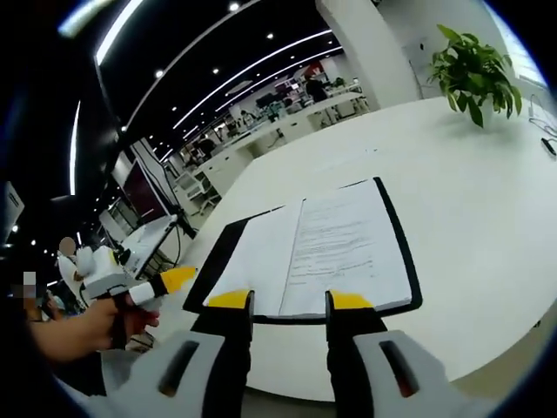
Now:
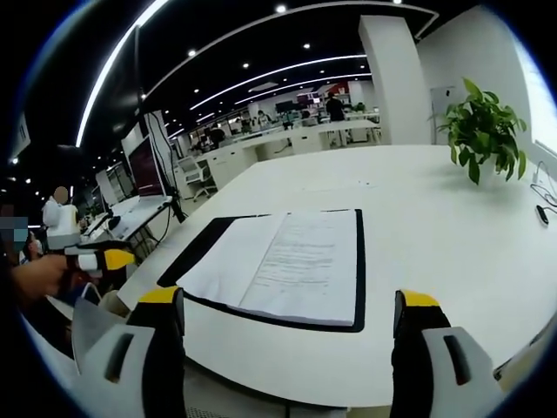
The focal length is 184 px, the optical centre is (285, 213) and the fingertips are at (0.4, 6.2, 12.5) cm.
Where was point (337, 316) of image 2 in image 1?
[393, 296]
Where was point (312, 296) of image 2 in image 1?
[359, 282]
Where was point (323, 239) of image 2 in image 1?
[350, 216]
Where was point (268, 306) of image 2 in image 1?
[313, 306]
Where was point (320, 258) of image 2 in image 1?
[354, 238]
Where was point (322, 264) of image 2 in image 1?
[358, 244]
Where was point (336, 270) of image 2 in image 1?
[375, 246]
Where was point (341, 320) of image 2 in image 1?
[399, 301]
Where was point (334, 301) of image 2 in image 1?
[385, 281]
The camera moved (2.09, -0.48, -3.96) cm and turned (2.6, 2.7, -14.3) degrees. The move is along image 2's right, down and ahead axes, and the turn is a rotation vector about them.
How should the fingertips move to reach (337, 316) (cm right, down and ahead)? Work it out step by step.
Match in image 1: (393, 296)
Lens distortion: too large to triangulate
Depth by eye: about 22.0 cm
Right of the camera: about 7.2 cm
Down from the camera: about 14.3 cm
Offset = (right, down, depth) - fingertips = (7.2, 14.3, 22.0) - (0.4, 6.2, 12.5) = (6.8, 8.1, 9.5) cm
Is that point where the fingertips would close? no
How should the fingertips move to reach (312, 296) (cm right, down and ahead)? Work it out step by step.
Match in image 1: (359, 282)
Lens distortion: too large to triangulate
Depth by eye: about 26.1 cm
Right of the camera: about 4.2 cm
Down from the camera: about 12.8 cm
Offset = (right, down, depth) - fingertips = (4.2, 12.8, 26.1) - (0.4, 6.2, 12.5) = (3.8, 6.6, 13.6) cm
Is that point where the fingertips would close? no
